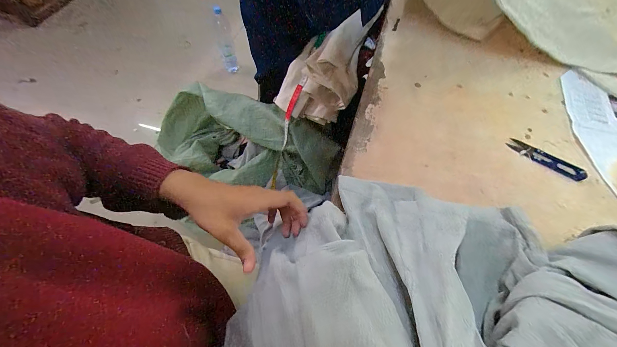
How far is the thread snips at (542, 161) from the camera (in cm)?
39.3
